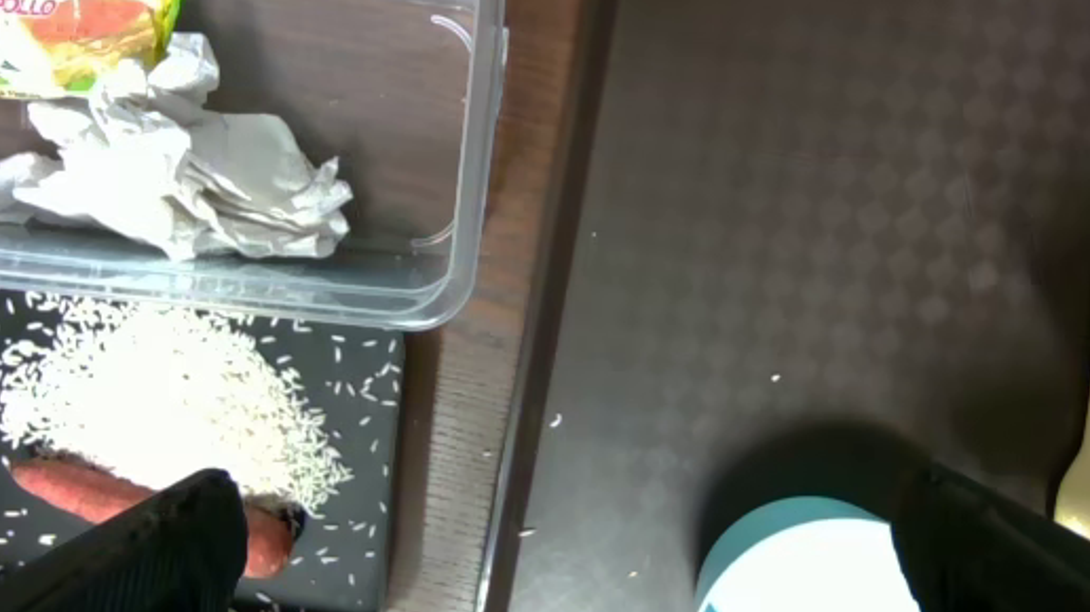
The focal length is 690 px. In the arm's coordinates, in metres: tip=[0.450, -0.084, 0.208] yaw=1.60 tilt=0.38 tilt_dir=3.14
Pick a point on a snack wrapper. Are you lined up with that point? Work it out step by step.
Snack wrapper: pixel (15, 26)
Spot straight below the gripper: (554, 299)
Offset right in the image ≈ -0.222 m
Offset up in the image ≈ 0.114 m
Image right, in the arm's axes = (cos(yaw), sin(yaw)) = (cos(1.60), sin(1.60)) = (-0.029, 1.000)
Image up, in the arm's axes = (-sin(yaw), cos(yaw)) = (-1.000, -0.029)
Move = offset right * image right + offset up * image up = -0.222 * (-0.029, 1.000) + 0.114 * (-1.000, -0.029) = (-0.108, -0.225) m
Goal = tip + move = (0.450, -0.084) + (-0.108, -0.225) = (0.342, -0.309) m
Distance to move = sqrt((-0.108)^2 + (-0.225)^2) = 0.250 m
Lined up (within 0.02 m)? 0.250 >= 0.02, so no
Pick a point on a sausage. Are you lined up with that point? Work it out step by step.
Sausage: pixel (72, 488)
Spot straight below the gripper: (554, 299)
Offset right in the image ≈ -0.219 m
Offset up in the image ≈ -0.089 m
Image right, in the arm's axes = (cos(yaw), sin(yaw)) = (cos(1.60), sin(1.60)) = (-0.029, 1.000)
Image up, in the arm's axes = (-sin(yaw), cos(yaw)) = (-1.000, -0.029)
Move = offset right * image right + offset up * image up = -0.219 * (-0.029, 1.000) + (-0.089) * (-1.000, -0.029) = (0.095, -0.216) m
Goal = tip + move = (0.450, -0.084) + (0.095, -0.216) = (0.545, -0.300) m
Distance to move = sqrt(0.095^2 + (-0.216)^2) = 0.236 m
Lined up (within 0.02 m)? 0.236 >= 0.02, so no
